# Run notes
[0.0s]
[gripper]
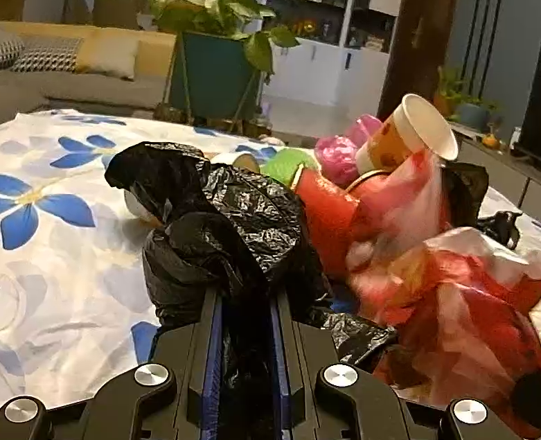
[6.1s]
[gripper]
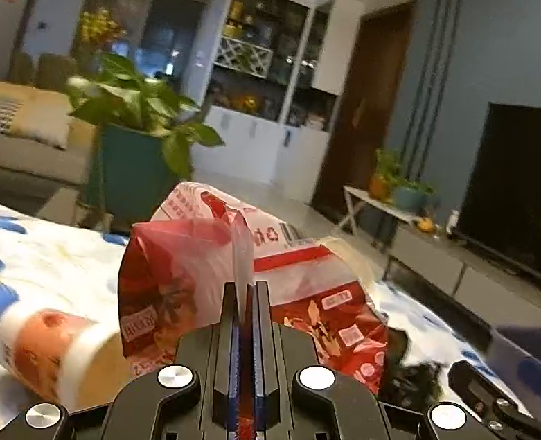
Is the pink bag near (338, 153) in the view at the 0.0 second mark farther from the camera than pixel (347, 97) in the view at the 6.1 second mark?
No.
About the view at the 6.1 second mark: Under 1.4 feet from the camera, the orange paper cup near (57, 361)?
Yes.
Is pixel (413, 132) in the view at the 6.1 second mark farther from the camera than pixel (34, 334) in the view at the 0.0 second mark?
Yes.
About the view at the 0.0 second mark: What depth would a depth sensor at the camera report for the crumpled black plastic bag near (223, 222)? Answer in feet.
0.4
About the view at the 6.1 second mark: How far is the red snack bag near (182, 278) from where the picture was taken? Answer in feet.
0.4
